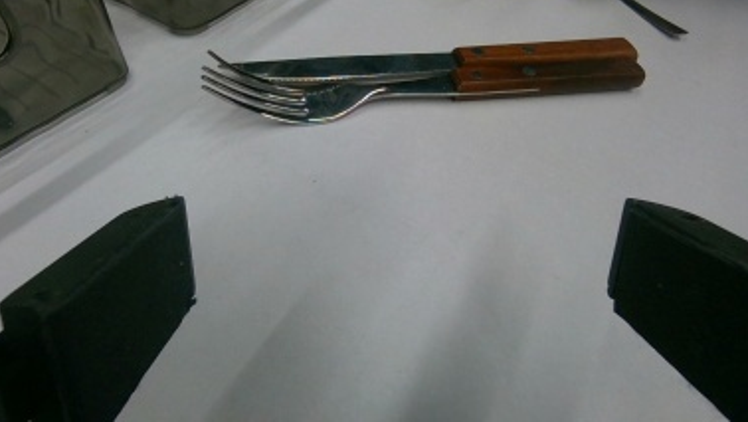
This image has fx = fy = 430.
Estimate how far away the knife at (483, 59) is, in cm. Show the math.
Real span: about 18.0 cm
Endpoints: (261, 76), (634, 49)
Span in the image = sqrt((634 - 261)^2 + (76 - 49)^2) = 374 px
Depth = focal length * real span / span in the image = 430 * 18.0 / 374 = 20.7 cm
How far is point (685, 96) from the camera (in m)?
0.21
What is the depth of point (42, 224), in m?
0.14
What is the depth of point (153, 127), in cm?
16.8
